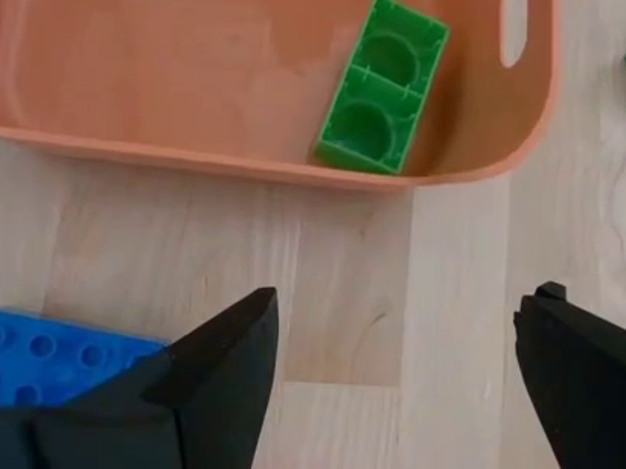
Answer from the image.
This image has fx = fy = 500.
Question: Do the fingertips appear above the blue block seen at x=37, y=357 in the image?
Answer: Yes

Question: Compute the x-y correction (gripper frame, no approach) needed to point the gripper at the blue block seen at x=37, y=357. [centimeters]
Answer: Left by 11.0 cm, down by 4.1 cm

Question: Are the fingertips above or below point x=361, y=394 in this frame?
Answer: Above

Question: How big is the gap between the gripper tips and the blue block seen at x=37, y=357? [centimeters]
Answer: Approx. 12.3 cm

